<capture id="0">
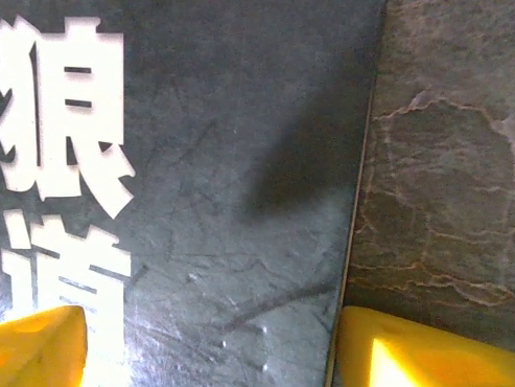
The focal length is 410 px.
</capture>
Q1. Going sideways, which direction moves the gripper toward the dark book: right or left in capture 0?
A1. Left.

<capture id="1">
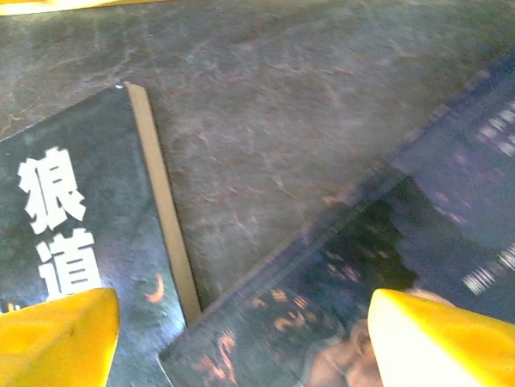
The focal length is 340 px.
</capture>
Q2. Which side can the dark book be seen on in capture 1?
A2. Left.

